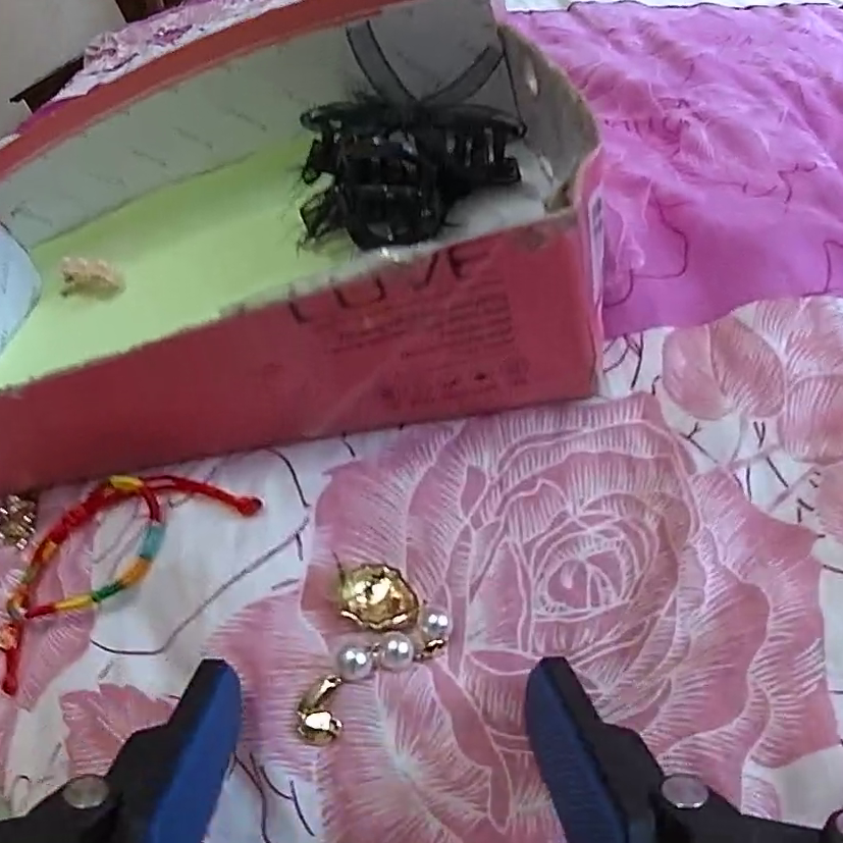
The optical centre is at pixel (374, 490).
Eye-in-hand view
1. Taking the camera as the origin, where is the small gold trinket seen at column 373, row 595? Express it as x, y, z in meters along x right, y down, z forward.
(-0.001, 0.017, 0.134)
